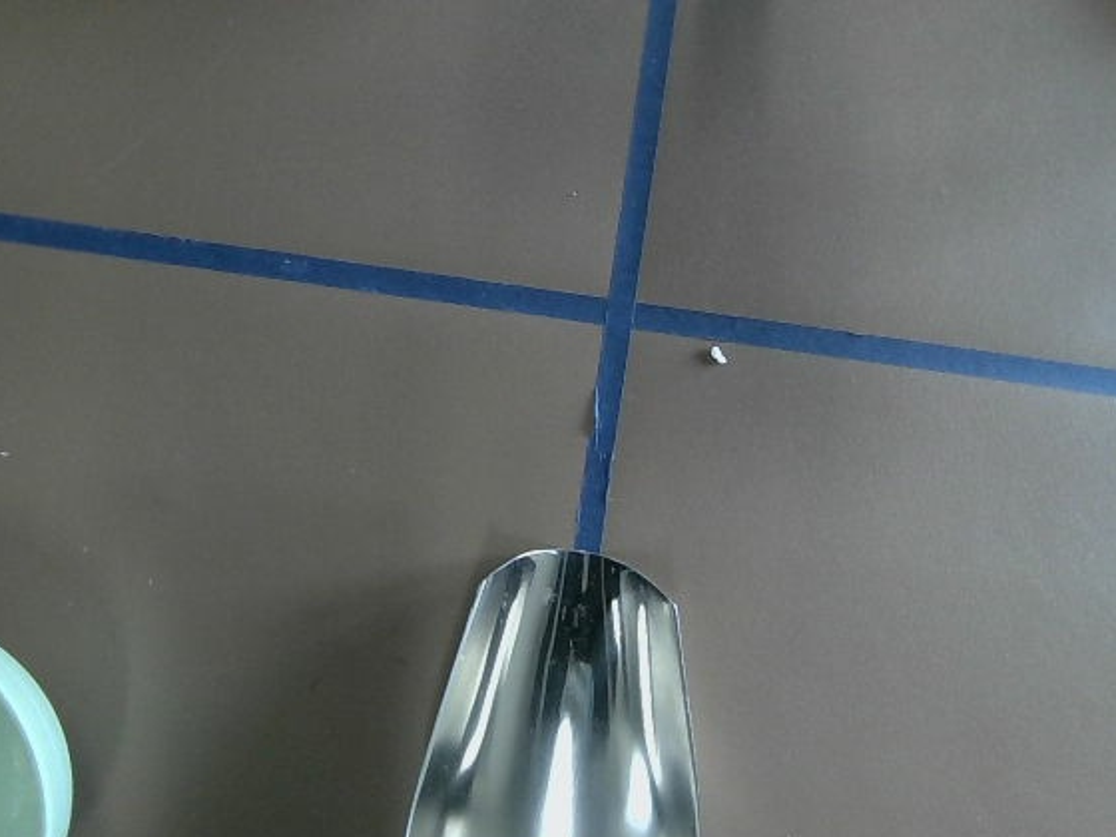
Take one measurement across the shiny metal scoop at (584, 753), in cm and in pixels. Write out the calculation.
Physical size ≈ 9.3 cm
Edges: (427, 753), (692, 753)
Apparent size = 692 - 427 = 265 px
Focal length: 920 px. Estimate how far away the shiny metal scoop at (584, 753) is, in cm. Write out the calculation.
Distance = focal length · physical size / apparent size = 920 · 9.3 / 265 = 32.3 cm
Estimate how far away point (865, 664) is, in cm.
34.8
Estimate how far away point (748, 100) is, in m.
0.347
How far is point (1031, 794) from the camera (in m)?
0.350
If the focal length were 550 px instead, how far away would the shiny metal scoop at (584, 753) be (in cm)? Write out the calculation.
Distance = focal length · physical size / apparent size = 550 · 9.3 / 265 = 19.3 cm
